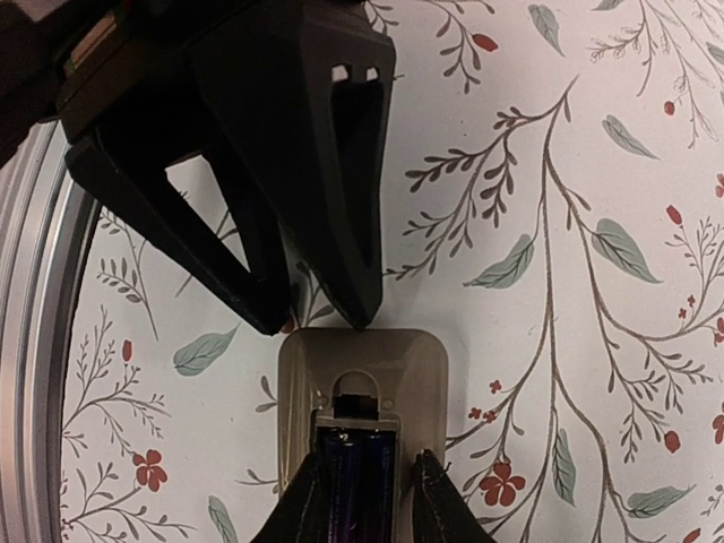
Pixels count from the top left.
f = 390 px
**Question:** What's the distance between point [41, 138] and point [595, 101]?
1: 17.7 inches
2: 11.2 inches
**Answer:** 2

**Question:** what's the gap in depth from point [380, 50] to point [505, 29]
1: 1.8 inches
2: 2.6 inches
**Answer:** 1

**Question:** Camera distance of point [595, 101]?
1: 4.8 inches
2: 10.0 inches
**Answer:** 1

